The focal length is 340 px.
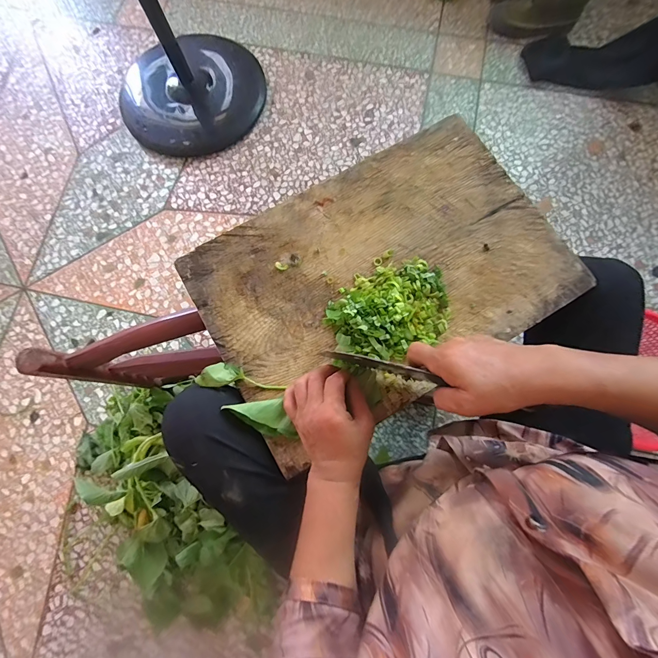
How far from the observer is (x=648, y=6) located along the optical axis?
100.3cm

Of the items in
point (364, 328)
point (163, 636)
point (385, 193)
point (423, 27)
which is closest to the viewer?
point (364, 328)

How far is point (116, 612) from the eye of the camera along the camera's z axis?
72.9cm

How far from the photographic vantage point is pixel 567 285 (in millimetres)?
452

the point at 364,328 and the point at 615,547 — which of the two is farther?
the point at 364,328

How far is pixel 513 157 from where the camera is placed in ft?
3.057

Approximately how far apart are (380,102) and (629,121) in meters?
0.680

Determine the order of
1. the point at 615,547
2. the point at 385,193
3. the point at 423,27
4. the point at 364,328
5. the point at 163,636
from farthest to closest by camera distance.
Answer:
the point at 423,27
the point at 163,636
the point at 385,193
the point at 364,328
the point at 615,547

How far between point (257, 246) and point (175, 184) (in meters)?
0.654

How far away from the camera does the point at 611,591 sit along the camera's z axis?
0.170 meters

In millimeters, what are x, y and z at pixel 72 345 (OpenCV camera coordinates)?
(-657, 42, 864)

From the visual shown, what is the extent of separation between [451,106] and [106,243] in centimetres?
104.0

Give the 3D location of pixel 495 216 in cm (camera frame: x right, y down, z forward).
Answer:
(23.8, -16.1, 48.4)

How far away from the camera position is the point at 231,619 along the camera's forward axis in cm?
71.5

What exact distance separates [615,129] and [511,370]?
106.7cm

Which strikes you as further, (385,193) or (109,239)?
(109,239)

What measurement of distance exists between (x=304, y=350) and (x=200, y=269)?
18.3 cm

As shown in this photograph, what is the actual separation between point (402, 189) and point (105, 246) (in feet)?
2.751

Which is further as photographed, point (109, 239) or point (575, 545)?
point (109, 239)

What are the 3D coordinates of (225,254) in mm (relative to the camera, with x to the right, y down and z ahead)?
(-143, -103, 468)

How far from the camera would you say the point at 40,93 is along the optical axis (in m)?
1.029

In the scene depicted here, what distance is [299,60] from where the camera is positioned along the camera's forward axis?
3.368ft

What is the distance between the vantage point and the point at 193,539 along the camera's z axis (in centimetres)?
68.0
